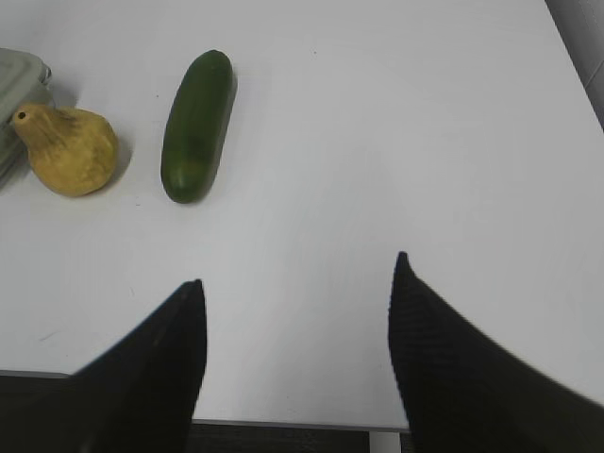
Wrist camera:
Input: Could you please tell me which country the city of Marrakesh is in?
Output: Marrakesh is in Morocco.
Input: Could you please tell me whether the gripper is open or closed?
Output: It is open.
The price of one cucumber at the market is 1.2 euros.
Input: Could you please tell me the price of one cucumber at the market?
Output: 1.2 euros.
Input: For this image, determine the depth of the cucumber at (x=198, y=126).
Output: Approx. 15.9 in
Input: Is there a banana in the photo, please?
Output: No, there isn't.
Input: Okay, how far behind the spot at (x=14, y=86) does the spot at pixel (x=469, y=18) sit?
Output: Approx. 6.2 in
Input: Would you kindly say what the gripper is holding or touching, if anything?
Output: Nothing.
